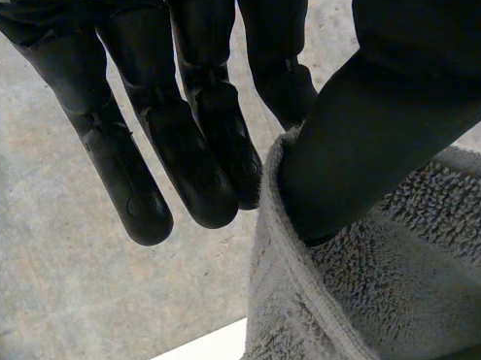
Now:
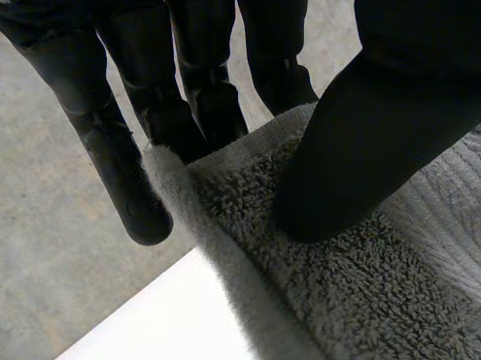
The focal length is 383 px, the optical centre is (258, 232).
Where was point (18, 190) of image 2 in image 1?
[88, 240]
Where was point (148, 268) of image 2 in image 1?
[172, 336]
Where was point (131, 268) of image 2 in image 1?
[158, 332]
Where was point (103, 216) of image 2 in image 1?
[148, 279]
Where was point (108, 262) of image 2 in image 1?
[139, 320]
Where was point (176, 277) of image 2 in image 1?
[193, 352]
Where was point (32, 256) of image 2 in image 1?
[79, 298]
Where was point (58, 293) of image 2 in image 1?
[89, 336]
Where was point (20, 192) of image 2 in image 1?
[89, 242]
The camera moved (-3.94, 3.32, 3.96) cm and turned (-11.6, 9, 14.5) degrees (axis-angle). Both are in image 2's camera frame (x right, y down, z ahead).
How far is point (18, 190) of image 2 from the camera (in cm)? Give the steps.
Match in image 1: (88, 240)
Lens distortion: small
With the camera's turn undone = (88, 240) rotated by (11.6, -9, -14.5) degrees = (7, 215)
Disparity in y = 215 - 190 = 25 px
Pixels from centre = 215 - 232 = -17 px
Depth = (focal length × move down - pixels from centre × move ahead) / disparity = (383 × 3.32 - (-17) × 3.96) / 25 = (1271.56 - (-67.32)) / 25 = 1338.88 / 25 = 53.6 cm
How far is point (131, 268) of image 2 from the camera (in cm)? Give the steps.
Match in image 1: (158, 332)
Lens distortion: small
With the camera's turn undone = (158, 332) rotated by (11.6, -9, -14.5) degrees = (116, 285)
Disparity in y = 285 - 268 = 17 px
Pixels from centre = 285 - 232 = 53 px
Depth = (focal length × move down - pixels from centre × move ahead) / disparity = (383 × 3.32 - 53 × 3.96) / 17 = (1271.56 - 209.88) / 17 = 1061.68 / 17 = 62.5 cm
